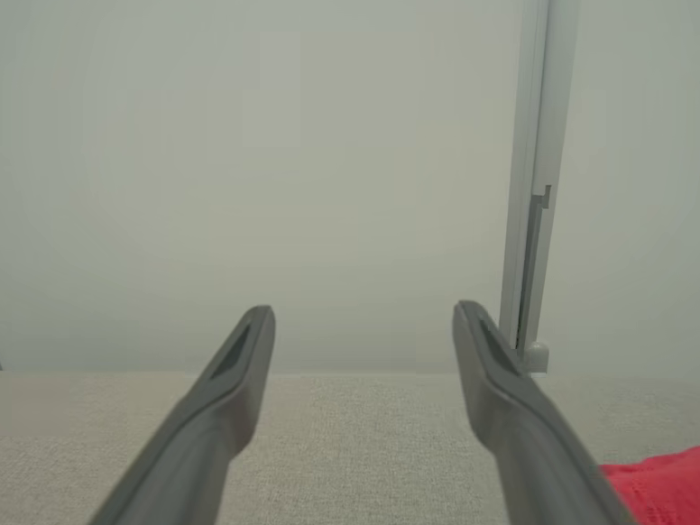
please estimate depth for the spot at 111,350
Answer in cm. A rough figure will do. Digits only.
80
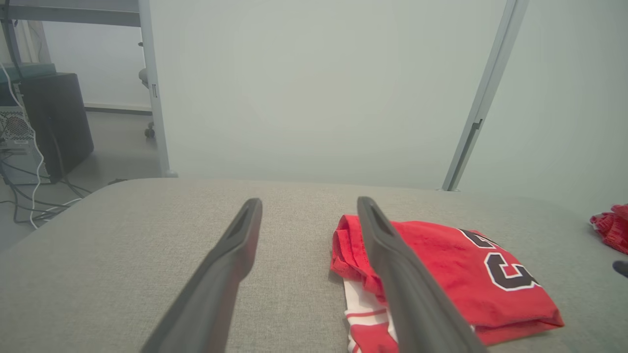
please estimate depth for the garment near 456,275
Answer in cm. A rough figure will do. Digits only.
25
